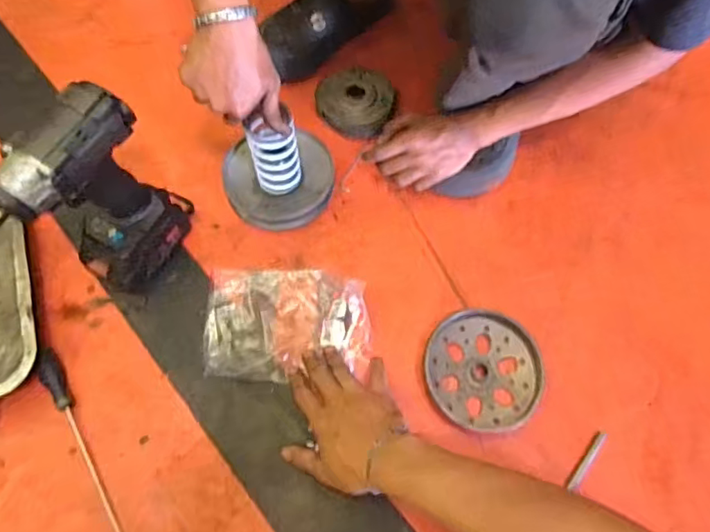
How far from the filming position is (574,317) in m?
0.68

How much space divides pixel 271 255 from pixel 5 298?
1.025ft

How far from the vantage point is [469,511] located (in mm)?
456

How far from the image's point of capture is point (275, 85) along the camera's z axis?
1.876 feet

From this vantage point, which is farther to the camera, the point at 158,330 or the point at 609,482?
the point at 158,330

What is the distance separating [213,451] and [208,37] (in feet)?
1.43

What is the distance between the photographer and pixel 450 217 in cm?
72.6

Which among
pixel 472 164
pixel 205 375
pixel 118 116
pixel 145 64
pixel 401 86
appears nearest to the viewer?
pixel 118 116

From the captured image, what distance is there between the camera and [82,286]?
712 millimetres

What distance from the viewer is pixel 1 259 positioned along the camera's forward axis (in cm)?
70.5

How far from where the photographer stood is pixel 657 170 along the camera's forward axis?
2.524 feet

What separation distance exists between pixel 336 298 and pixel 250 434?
0.17 meters

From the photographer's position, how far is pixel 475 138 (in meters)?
0.69

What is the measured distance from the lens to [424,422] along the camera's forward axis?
2.105ft

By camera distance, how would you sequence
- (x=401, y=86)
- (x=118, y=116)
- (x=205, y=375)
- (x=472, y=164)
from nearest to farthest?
(x=118, y=116) < (x=205, y=375) < (x=472, y=164) < (x=401, y=86)

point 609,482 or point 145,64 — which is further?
point 145,64

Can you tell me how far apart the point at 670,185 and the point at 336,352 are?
538mm

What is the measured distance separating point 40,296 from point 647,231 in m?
0.79

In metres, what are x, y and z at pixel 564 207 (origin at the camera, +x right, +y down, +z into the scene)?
(0.294, -0.085, 0.735)

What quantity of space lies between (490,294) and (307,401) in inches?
10.16

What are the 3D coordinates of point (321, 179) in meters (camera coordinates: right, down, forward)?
(-0.044, -0.123, 0.738)

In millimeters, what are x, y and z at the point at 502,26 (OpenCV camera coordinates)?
(115, -186, 392)
